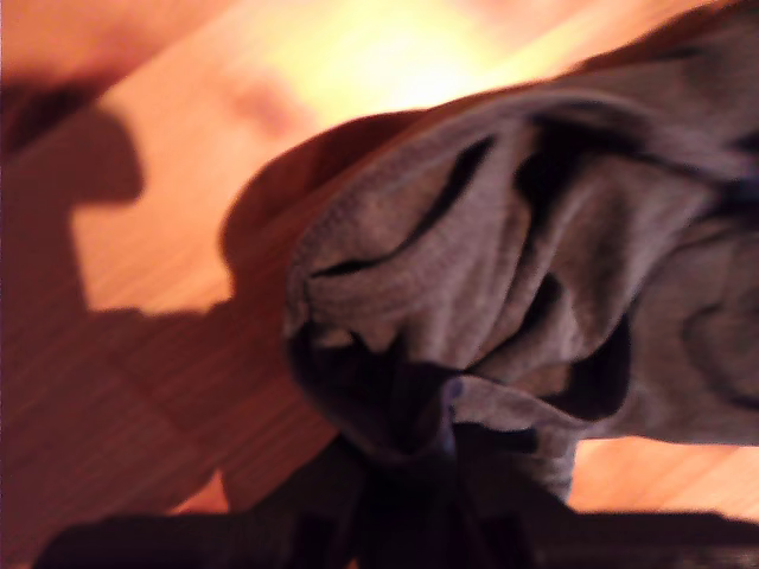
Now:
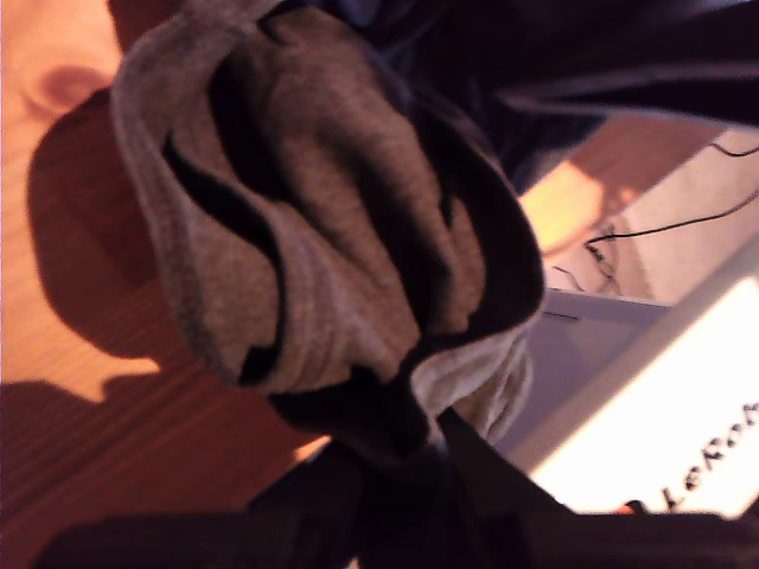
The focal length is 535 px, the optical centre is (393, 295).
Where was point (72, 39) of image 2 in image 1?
hidden
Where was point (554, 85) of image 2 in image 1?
moved
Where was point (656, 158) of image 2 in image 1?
out of view
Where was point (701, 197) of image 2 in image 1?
out of view
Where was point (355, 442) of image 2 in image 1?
on the gripper
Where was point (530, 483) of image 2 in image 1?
on the gripper
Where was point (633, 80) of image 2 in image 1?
moved
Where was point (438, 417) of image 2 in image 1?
on the gripper
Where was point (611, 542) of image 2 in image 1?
on the gripper
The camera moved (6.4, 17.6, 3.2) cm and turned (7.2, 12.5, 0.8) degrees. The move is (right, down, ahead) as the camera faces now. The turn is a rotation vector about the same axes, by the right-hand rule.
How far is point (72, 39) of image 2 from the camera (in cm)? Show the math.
In image 1: hidden, so can't triangulate
Depth ≈ 15.2 cm
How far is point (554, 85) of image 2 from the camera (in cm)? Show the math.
In image 1: it moved, so can't triangulate
Depth ≈ 13.6 cm
